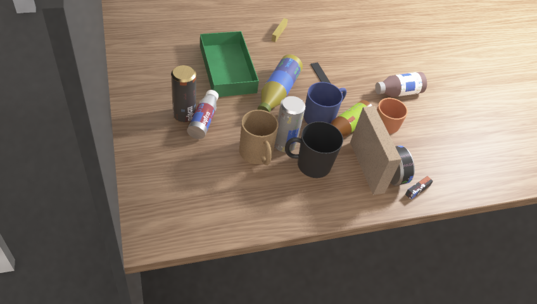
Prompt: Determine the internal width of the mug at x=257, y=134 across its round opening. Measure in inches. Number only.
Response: 2.9

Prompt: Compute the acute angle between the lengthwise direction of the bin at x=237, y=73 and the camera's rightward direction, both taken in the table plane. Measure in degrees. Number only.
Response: 75

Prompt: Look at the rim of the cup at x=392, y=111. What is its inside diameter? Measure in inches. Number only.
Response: 2.6

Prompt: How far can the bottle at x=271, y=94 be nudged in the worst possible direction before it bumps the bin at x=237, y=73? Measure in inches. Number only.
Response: 0.6

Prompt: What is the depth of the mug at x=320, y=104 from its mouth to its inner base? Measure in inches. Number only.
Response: 2.9

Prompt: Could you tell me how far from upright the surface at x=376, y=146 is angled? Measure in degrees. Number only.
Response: 0

